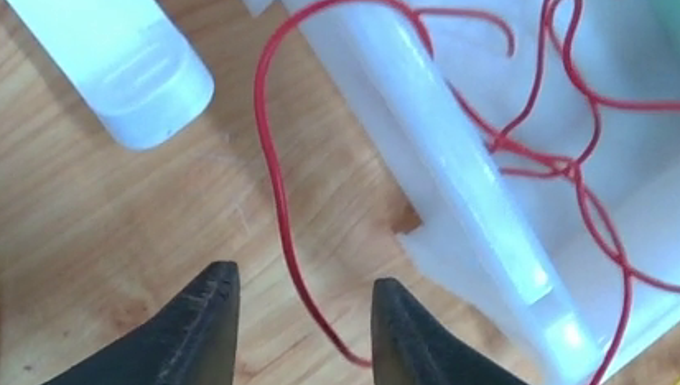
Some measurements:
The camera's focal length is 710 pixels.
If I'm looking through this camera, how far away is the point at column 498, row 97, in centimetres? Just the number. 21.9
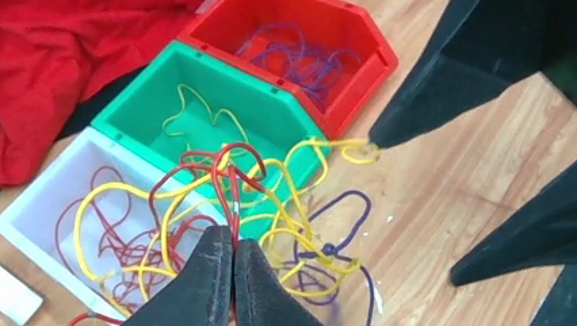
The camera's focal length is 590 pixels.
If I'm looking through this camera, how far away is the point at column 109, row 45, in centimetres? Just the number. 63.8
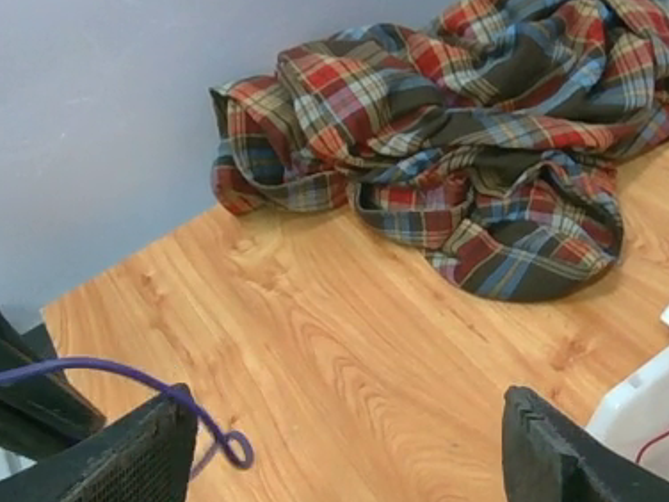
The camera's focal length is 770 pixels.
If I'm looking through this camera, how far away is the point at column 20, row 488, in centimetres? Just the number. 9.4
